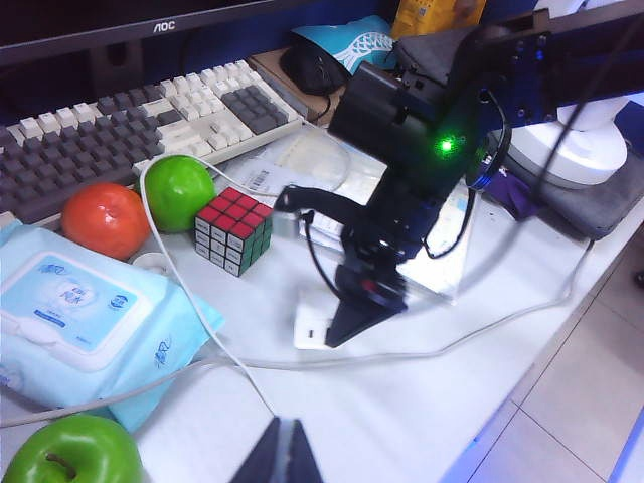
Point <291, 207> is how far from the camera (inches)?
15.0
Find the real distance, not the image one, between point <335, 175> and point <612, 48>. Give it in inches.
14.8
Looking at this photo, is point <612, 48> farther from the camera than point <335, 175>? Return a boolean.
false
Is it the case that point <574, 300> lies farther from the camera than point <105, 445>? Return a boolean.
true
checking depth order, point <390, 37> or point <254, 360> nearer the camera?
point <254, 360>
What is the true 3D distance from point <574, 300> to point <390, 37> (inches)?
22.4
